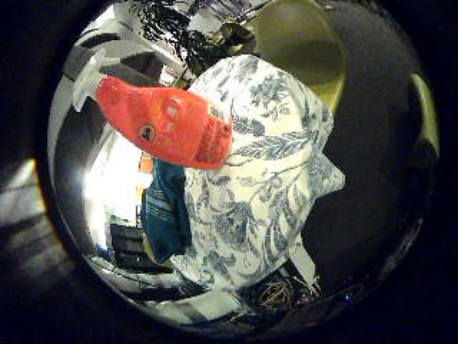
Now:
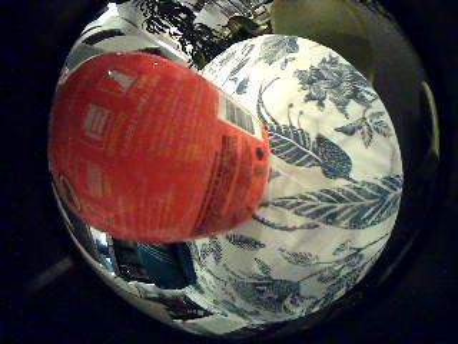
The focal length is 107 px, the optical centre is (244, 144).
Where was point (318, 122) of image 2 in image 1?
[254, 113]
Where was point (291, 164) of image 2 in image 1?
[241, 134]
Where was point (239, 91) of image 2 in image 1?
[222, 99]
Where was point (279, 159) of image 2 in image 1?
[237, 132]
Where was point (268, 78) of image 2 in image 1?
[237, 91]
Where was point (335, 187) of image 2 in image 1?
[258, 139]
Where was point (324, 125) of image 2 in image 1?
[256, 114]
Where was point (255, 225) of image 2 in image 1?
[225, 168]
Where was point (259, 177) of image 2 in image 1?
[226, 139]
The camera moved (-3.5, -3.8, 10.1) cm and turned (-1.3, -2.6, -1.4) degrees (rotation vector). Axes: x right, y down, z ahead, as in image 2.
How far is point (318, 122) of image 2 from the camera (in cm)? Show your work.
In image 1: (254, 113)
Lens distortion: too large to triangulate
Depth ≈ 7.7 cm
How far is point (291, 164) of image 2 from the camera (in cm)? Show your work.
In image 1: (241, 134)
Lens distortion: small
Without the rotation = (241, 134) rotated by (1.3, 2.6, 1.4) degrees = (246, 132)
Shift in x = 246 − 291 = -45 px
Pixels from centre = 246 − 244 = 2 px
Depth = (focal length × move right − pixels from centre × move ahead) ÷ shift = (107 × (-3.5) − 2 × 10.1) ÷ (-45) = (-374.5 − 20.2) ÷ (-45) = -394.7 ÷ (-45) = 8.8 cm
